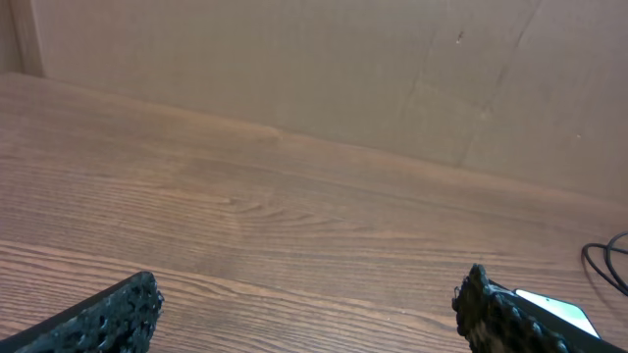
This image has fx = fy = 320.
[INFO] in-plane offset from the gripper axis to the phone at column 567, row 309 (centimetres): right: 27.5, down: 20.7
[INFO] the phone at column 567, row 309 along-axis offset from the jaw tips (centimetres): 17.4
